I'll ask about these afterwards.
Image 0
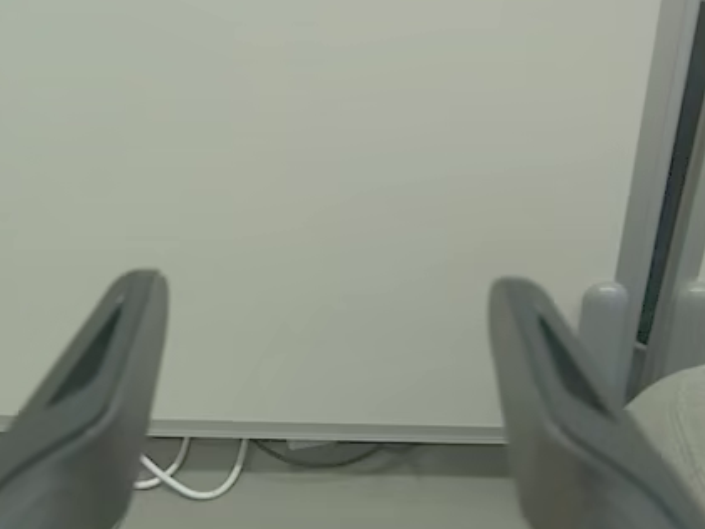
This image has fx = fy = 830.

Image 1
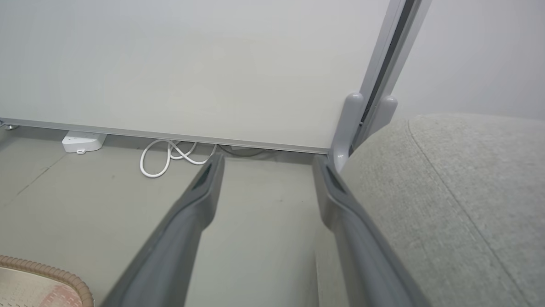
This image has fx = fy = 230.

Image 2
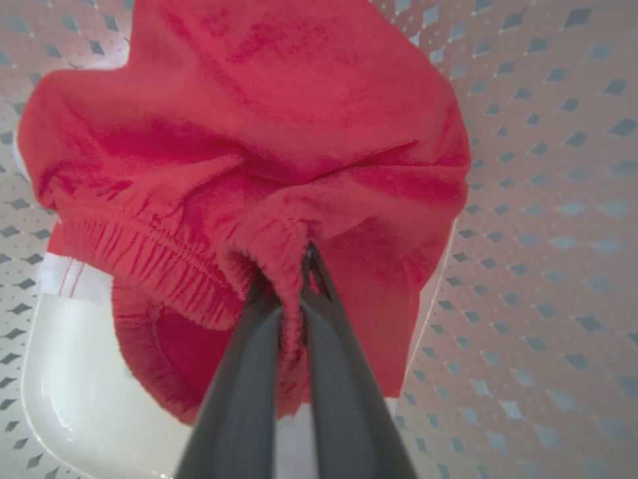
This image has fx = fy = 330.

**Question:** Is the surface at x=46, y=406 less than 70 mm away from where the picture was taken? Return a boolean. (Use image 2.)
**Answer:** False

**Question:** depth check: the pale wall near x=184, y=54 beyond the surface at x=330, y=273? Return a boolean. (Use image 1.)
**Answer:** True

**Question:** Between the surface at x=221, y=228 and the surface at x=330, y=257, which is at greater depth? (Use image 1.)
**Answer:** The surface at x=221, y=228.

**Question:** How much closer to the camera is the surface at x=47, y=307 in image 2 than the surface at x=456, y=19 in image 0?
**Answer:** 460 mm.

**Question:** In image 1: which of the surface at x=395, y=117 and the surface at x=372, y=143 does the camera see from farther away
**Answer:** The surface at x=395, y=117.

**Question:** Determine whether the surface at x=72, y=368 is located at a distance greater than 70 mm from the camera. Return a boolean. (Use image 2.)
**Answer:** True

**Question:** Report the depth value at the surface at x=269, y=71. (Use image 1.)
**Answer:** 475 mm.

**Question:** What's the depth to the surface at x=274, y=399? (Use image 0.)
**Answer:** 785 mm.

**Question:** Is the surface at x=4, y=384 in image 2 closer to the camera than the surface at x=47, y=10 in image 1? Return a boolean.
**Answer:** True

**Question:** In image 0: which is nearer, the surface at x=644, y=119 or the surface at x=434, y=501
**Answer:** The surface at x=644, y=119.

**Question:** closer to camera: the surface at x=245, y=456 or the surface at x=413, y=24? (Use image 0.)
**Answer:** The surface at x=413, y=24.

